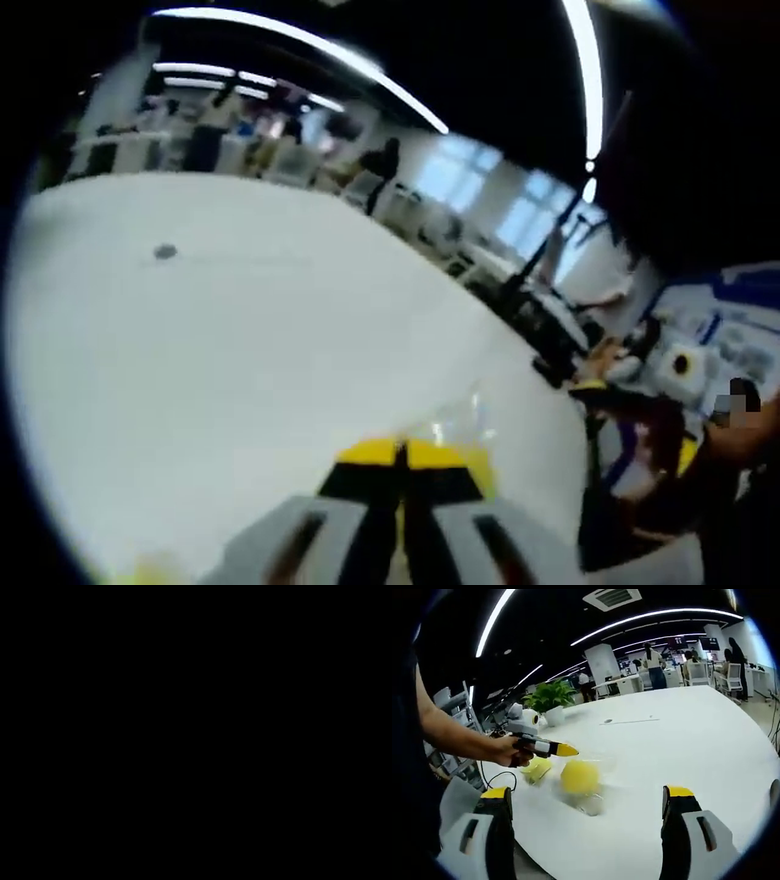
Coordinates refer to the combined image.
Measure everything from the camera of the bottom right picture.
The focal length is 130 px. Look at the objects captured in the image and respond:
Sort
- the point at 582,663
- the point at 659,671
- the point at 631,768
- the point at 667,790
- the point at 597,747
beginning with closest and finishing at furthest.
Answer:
the point at 667,790, the point at 631,768, the point at 597,747, the point at 659,671, the point at 582,663

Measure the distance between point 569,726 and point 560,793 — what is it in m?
0.520

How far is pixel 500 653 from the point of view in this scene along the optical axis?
7.860 feet

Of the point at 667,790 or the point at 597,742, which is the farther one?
the point at 597,742

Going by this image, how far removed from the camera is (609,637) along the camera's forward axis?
414.3 cm

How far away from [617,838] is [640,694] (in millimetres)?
1006

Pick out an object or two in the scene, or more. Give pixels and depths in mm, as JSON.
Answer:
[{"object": "round yellow silicone block", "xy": [579, 776], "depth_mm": 248}, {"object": "white table", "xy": [695, 740], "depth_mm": 262}, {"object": "paler yellow-green block", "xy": [536, 768], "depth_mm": 378}]

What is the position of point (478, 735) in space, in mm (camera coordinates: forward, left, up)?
(244, 287, -7)

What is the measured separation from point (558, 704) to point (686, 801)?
0.877m

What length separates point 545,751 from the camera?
0.269 meters

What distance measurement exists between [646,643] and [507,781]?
303.1cm

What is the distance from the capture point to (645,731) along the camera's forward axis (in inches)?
16.33

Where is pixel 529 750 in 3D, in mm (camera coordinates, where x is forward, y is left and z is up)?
(272, 132, -40)

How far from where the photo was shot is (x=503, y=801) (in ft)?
0.231

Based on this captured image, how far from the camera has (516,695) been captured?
503.6 cm

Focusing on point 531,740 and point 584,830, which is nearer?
point 584,830

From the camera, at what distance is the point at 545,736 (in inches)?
30.40

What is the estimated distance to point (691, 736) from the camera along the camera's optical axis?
286 millimetres
